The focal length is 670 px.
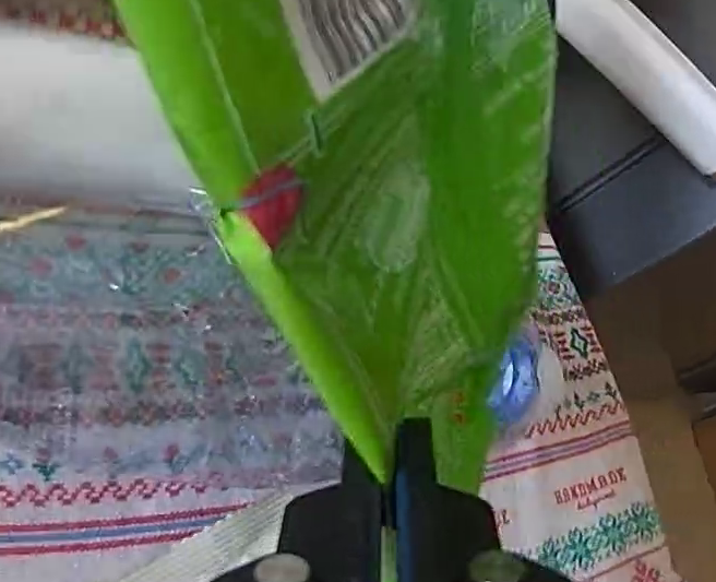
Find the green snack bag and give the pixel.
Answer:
(330, 19)

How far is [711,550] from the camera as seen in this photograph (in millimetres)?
861

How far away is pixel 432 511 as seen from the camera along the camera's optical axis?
93 millimetres

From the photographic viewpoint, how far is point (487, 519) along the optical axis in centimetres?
9.2

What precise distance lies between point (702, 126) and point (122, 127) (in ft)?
0.915

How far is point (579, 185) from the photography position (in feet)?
1.436

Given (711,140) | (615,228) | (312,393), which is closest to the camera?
(312,393)

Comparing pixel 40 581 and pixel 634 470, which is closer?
pixel 40 581

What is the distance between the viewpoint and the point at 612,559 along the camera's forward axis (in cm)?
25.1

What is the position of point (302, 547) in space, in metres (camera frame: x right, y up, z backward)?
(-0.008, -0.035, -0.087)

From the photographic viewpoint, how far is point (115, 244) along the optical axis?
0.204 metres

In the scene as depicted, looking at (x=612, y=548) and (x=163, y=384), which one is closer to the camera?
(x=163, y=384)

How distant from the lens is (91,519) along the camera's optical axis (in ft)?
0.541

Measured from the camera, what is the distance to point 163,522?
176 mm

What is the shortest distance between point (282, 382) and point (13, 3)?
17.5 centimetres

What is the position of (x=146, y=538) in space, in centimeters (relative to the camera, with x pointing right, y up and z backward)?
(-5.9, -6.9, -17.1)

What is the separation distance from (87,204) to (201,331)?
0.055 m

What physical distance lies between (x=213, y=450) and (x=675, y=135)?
274 millimetres
